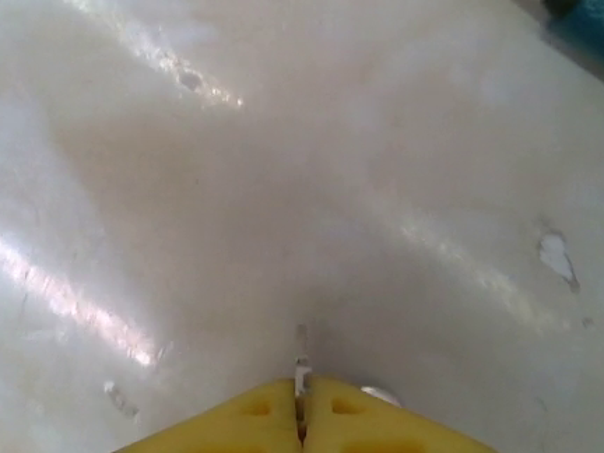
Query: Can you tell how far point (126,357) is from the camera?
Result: Approx. 10.3 cm
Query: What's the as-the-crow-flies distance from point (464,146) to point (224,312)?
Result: Approx. 5.3 cm
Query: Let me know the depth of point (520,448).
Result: Approx. 10.7 cm
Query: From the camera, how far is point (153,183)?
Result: Approx. 9.8 cm
